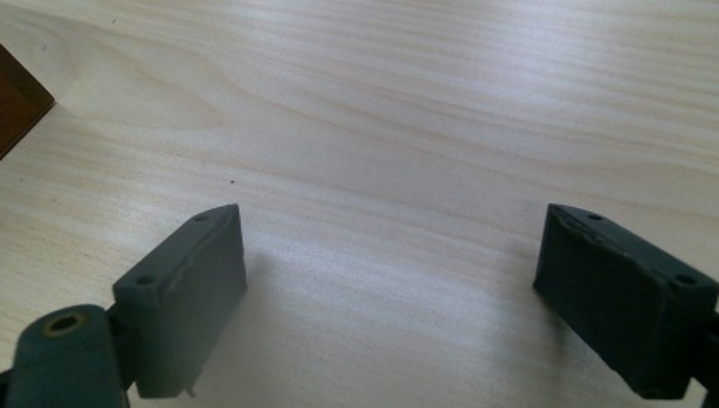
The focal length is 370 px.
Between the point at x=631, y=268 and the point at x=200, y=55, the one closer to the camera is the point at x=631, y=268.
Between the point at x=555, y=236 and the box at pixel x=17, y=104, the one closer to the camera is the point at x=555, y=236.
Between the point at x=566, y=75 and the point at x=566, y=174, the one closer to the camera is the point at x=566, y=174.
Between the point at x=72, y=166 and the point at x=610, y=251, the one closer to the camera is the point at x=610, y=251.
